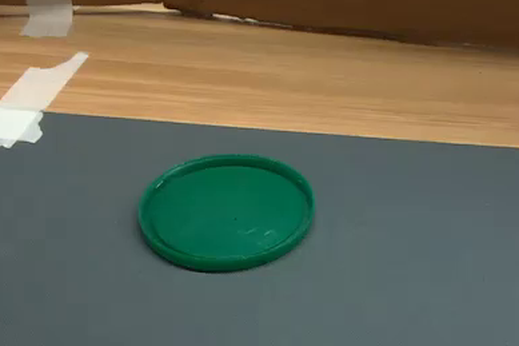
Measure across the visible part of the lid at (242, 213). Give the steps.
Real size ≈ 8.7 cm
Edges: (138, 213), (314, 213)
Size in pixels = 314 - 138 = 176 px
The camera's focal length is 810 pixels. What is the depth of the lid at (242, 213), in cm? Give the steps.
Distance from the camera = focal length · real size / size in pixels = 810 · 8.7 / 176 = 40.0 cm
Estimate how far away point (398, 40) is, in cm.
57.8
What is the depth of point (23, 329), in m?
0.35
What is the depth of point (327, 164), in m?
0.45
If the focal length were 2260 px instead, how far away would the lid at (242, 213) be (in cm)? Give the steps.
Distance from the camera = focal length · real size / size in pixels = 2260 · 8.7 / 176 = 111.7 cm
